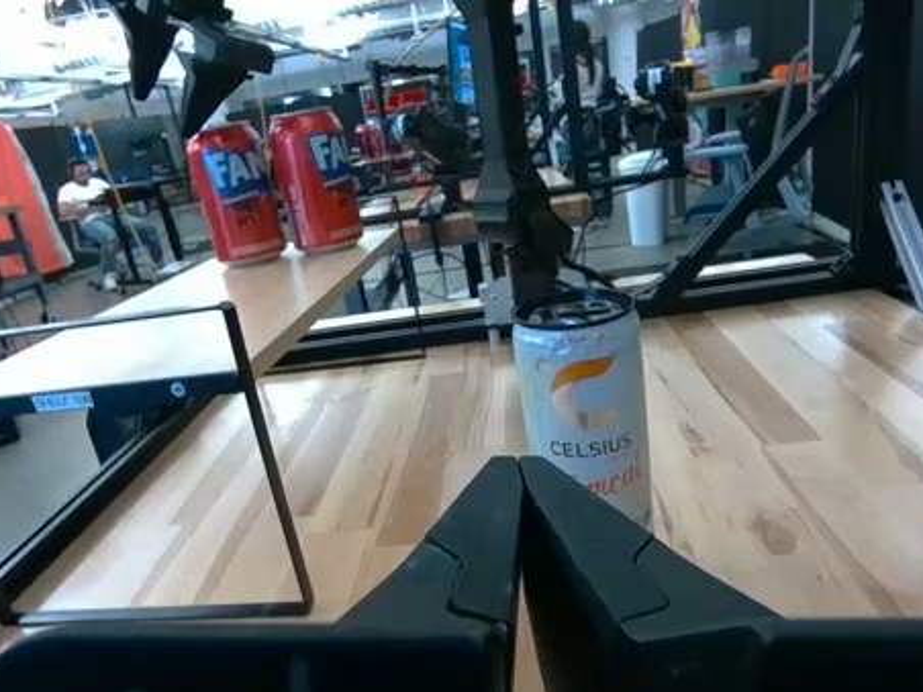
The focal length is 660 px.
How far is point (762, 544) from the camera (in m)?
0.363
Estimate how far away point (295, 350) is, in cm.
78.7
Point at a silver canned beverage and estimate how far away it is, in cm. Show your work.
Pixel: (576, 325)
Opposite edges: (526, 416), (644, 405)
Span in the image = sqrt((644 - 526)^2 + (416 - 405)^2) = 119 px
Real span: about 5.4 cm
Distance = focal length * real span / span in the image = 660 * 5.4 / 119 = 29.9 cm
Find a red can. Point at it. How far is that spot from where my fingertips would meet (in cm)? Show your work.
Where the fingertips would meet: pixel (523, 489), depth: about 11.0 cm
Red can: pixel (309, 150), depth: about 57.8 cm
Ahead = object depth - fingertip depth = 57.8 - 11.0 = 46.8 cm
Right of the fingertips: about -14.3 cm
Down from the fingertips: about -21.4 cm
Total distance = sqrt(ahead^2 + right^2 + down^2) = sqrt(46.8^2 + (-14.3)^2 + (-21.4)^2) = 53.4 cm
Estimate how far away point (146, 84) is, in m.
0.586
